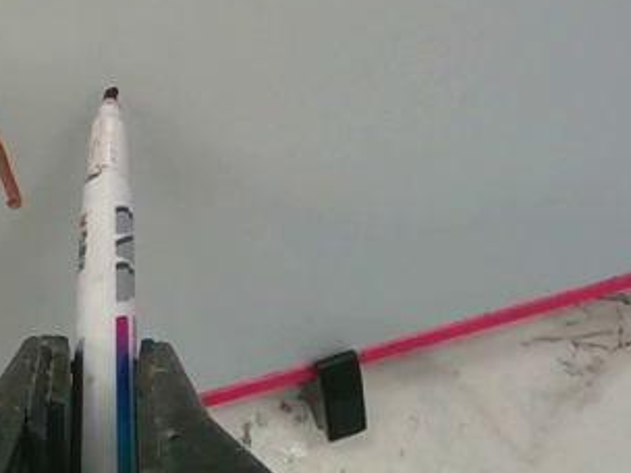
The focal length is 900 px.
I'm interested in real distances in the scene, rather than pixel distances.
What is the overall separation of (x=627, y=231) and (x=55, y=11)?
0.602ft

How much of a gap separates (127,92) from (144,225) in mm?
37

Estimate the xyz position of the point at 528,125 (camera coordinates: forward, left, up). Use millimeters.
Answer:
(256, -55, 30)

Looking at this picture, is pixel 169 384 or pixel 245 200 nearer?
pixel 169 384

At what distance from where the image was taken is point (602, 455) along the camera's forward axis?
312 mm

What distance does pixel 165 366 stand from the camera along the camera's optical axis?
12.8 cm

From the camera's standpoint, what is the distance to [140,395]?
0.120 meters

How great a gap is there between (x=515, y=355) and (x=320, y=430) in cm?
7.1

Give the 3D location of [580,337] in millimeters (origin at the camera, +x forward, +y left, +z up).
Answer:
(324, -86, -34)

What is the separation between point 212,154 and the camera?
227mm

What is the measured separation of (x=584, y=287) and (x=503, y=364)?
0.039 meters

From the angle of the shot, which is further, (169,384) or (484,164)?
(484,164)

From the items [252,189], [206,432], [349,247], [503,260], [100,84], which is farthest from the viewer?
[503,260]

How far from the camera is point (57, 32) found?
0.197 m

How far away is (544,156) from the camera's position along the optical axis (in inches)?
10.38

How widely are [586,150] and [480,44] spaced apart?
5.1 cm

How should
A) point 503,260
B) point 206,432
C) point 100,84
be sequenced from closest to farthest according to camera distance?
point 206,432
point 100,84
point 503,260

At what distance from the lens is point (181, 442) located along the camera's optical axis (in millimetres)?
97

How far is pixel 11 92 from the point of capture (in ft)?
0.656

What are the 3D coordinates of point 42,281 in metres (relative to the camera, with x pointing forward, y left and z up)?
(0.228, 0.072, -0.012)

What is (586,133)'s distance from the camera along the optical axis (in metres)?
0.265

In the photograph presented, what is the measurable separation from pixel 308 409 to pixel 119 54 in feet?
0.470
